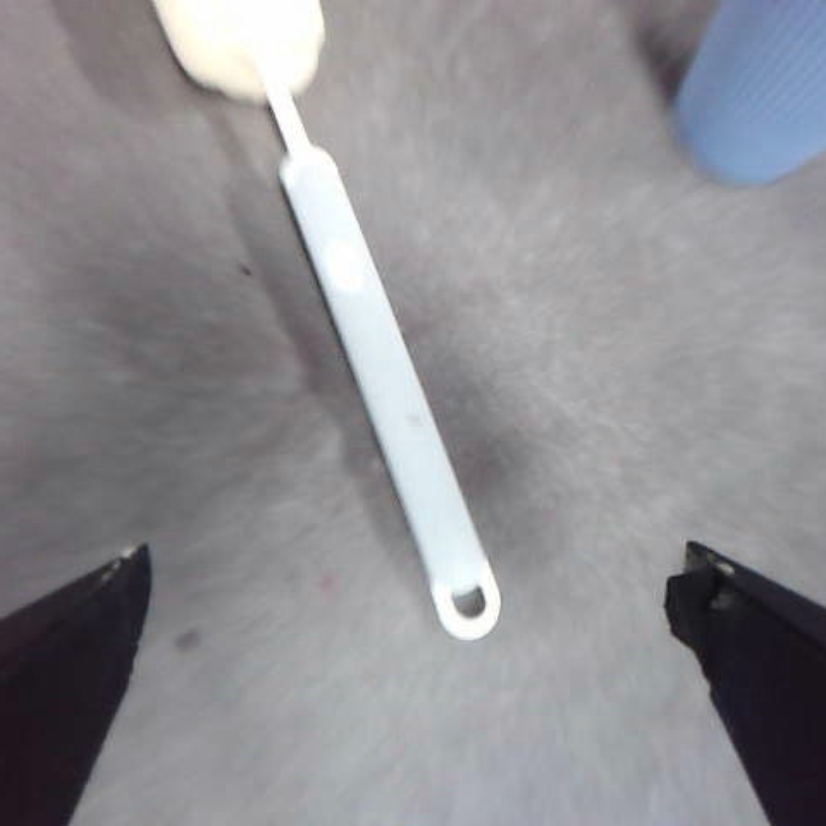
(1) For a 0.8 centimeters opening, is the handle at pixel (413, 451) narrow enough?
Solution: No.
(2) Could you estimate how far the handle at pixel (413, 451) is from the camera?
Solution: It's roughly 24.2 centimeters from the lens.
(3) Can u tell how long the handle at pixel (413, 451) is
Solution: around 16.8 centimeters
